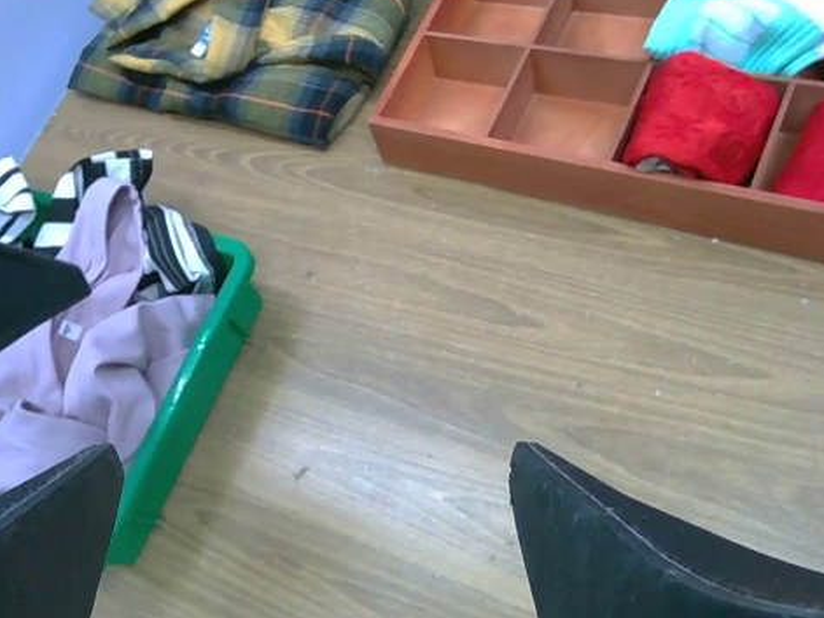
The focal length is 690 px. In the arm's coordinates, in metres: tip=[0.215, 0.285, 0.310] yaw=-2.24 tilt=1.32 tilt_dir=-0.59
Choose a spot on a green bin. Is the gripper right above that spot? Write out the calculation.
Green bin: pixel (191, 396)
Spot straight below the gripper: (483, 607)
Error right in the picture ≈ -0.176 m
Error up in the picture ≈ 0.139 m
Picture right, in the arm's axes = (cos(yaw), sin(yaw)) = (cos(-2.24), sin(-2.24)) = (-0.620, -0.784)
Picture up, in the arm's axes = (-sin(yaw), cos(yaw)) = (0.784, -0.620)
Move = error right × picture right + error up × picture up = -0.176 × (-0.620, -0.784) + 0.139 × (0.784, -0.620) = (0.218, 0.052) m
Goal = tip + move = (0.215, 0.285) + (0.218, 0.052) = (0.433, 0.337) m
Length of the move = √(0.218² + 0.052²) = 0.224 m
Lined up (within 0.02 m)? 0.224 ≥ 0.02, so no
